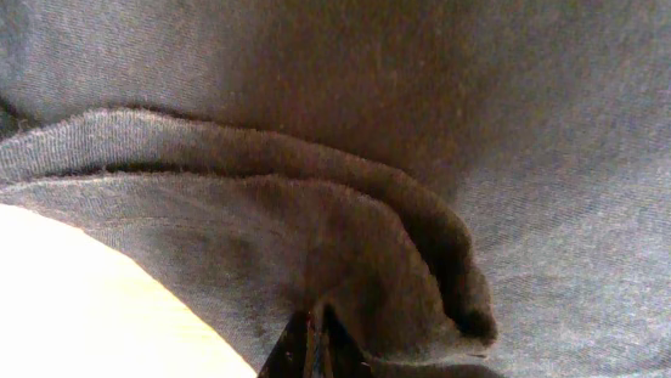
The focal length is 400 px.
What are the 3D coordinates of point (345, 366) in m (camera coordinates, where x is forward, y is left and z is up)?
(0.066, -0.002, -0.030)

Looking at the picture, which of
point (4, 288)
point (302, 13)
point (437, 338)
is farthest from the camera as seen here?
point (4, 288)

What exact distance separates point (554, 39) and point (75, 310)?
150 mm

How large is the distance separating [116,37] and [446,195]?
2.72 inches

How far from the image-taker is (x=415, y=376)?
11.1cm

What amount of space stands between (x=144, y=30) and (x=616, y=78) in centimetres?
8.1

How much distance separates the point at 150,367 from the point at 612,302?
0.453ft

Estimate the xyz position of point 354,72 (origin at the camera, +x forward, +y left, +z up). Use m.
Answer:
(0.069, -0.003, 0.020)

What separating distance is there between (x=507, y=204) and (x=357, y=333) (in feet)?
0.16

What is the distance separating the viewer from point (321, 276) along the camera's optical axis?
0.10 meters

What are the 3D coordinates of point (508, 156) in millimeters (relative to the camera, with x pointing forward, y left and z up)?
(71, -31, 6)

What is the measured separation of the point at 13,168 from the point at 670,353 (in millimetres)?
151

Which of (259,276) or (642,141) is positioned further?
(259,276)

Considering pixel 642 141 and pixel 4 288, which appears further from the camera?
pixel 4 288

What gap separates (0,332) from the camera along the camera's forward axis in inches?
5.58

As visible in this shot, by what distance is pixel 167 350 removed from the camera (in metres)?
0.13

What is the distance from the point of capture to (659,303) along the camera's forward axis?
0.08m

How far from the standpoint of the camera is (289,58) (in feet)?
0.23

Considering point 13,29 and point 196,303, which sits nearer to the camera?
point 13,29

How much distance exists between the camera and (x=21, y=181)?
0.09 m

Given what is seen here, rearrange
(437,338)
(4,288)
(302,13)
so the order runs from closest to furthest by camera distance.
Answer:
1. (302,13)
2. (437,338)
3. (4,288)

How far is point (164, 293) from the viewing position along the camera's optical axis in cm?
11.1

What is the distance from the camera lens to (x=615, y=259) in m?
0.08
